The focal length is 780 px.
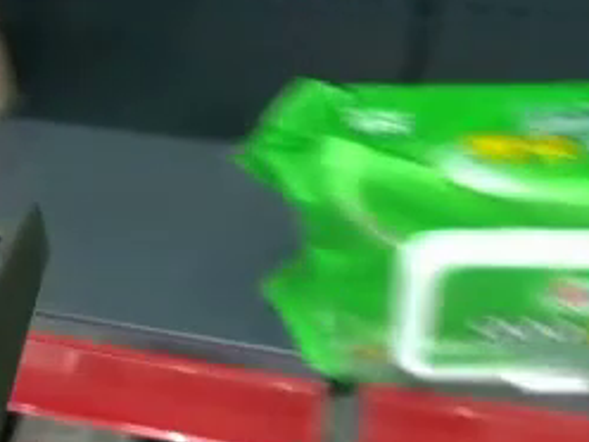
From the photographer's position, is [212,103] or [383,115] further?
[212,103]

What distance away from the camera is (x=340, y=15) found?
1.809 feet

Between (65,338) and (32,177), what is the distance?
0.367 feet

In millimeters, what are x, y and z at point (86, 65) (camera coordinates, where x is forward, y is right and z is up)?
(496, -131, 98)

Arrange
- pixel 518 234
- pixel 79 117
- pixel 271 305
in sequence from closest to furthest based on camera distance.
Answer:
pixel 518 234 < pixel 271 305 < pixel 79 117

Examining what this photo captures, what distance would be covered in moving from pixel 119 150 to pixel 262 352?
0.535 ft

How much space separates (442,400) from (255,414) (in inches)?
3.07

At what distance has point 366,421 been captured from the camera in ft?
1.031

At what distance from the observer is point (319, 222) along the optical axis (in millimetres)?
250

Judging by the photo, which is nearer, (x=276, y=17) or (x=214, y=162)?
(x=214, y=162)

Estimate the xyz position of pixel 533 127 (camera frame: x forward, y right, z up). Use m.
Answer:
(0.263, 0.081, 0.031)

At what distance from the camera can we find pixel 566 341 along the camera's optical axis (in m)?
0.274

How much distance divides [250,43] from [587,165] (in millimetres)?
330

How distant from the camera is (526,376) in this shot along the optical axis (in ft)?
0.953

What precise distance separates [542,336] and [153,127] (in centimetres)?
25.9

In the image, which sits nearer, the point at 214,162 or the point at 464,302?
the point at 464,302

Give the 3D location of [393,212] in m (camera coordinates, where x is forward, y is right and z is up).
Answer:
(0.240, 0.031, 0.002)

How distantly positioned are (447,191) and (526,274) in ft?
0.130

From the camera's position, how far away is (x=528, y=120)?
0.878 feet

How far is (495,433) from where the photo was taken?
0.308m

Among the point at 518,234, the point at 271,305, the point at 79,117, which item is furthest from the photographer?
the point at 79,117

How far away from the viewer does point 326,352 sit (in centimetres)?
30.6

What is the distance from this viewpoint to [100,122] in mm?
448
